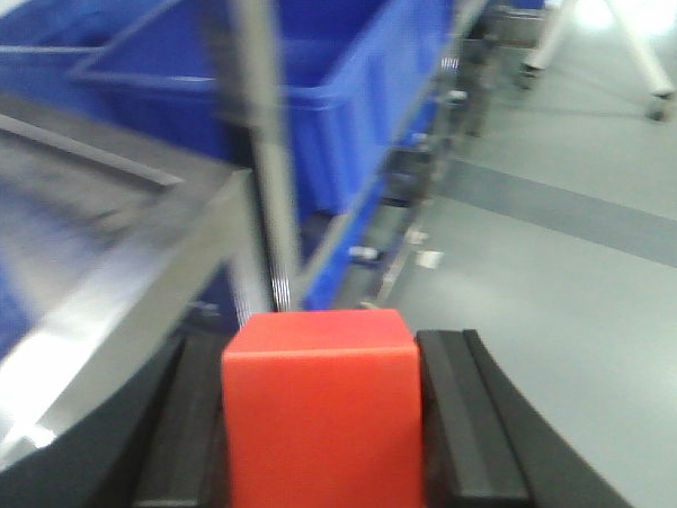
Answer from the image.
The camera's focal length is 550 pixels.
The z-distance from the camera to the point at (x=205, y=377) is 0.10m.
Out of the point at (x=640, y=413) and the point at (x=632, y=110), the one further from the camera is the point at (x=632, y=110).
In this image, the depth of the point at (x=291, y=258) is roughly 0.60m.
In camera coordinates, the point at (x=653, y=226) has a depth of 1.60m.
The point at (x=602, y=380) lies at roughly 1.29m from the camera.
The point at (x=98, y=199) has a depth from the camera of 0.47m.
